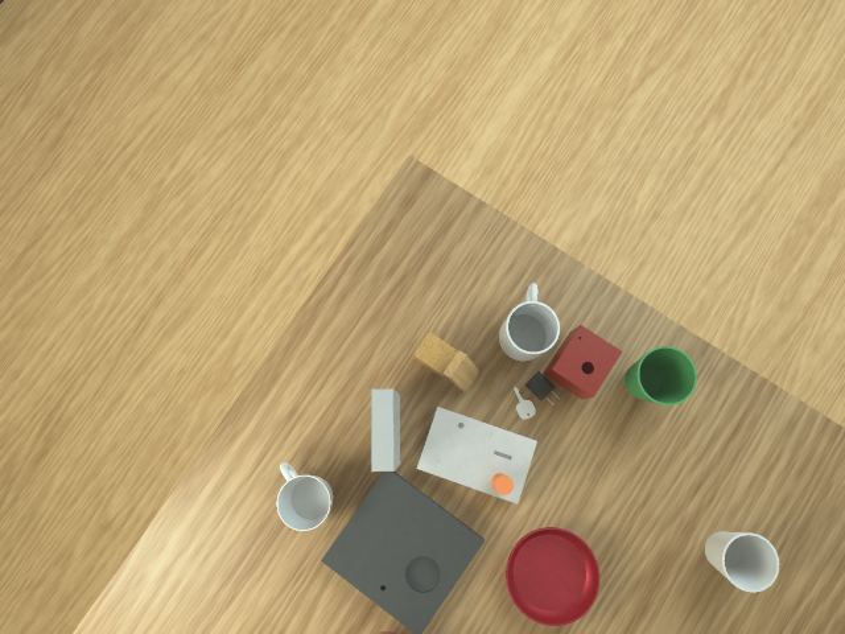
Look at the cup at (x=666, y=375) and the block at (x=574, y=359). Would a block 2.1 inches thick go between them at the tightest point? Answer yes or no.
no
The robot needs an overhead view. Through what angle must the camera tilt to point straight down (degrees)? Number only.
10
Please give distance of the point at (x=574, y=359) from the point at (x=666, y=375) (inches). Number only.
6.4
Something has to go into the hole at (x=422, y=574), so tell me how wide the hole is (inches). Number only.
2.0
